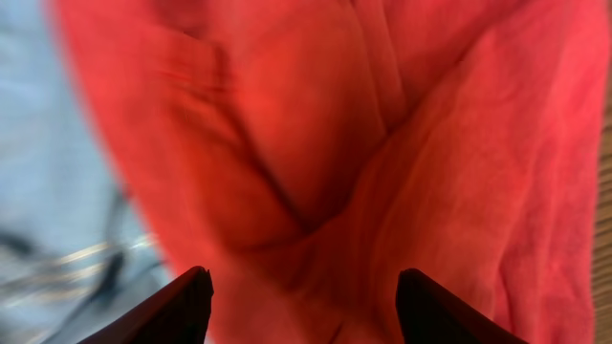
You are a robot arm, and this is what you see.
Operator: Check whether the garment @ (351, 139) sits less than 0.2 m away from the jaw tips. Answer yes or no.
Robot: Yes
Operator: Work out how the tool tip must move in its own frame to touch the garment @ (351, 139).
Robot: Right: 0.023 m; up: 0.023 m; forward: 0.069 m
